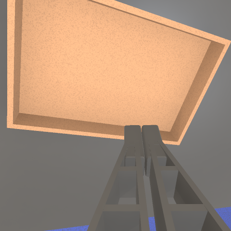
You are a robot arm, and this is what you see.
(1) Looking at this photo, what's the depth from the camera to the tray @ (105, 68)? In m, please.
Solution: 0.167 m
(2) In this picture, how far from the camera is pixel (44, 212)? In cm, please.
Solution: 25.1 cm
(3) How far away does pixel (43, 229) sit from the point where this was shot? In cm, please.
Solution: 26.7 cm
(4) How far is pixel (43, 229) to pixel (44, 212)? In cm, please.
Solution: 3.7 cm
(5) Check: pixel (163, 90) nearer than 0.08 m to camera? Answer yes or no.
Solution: no
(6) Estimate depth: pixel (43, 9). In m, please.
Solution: 0.138 m
